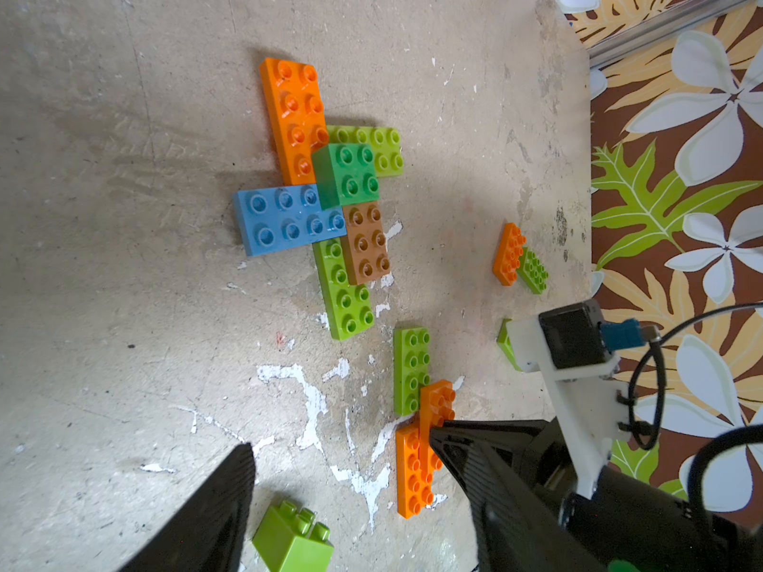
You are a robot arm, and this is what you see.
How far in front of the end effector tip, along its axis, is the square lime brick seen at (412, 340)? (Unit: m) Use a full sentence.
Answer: The approach-axis offset between the TCP and the square lime brick seen at (412, 340) is 0.148 m.
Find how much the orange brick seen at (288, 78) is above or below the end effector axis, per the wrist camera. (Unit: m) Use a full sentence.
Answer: According to the wrist camera, the orange brick seen at (288, 78) sits relative to the claw's center line at 0.101 m up.
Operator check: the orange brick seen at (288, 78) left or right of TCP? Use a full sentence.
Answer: Relative to my fingers, the orange brick seen at (288, 78) is on my left.
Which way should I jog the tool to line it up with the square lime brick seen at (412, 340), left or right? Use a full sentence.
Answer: To grasp the square lime brick seen at (412, 340), the jaws have to slide right.
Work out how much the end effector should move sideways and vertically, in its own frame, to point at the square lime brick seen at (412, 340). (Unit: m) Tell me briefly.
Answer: You'd move 0.038 m right and 0.069 m down.
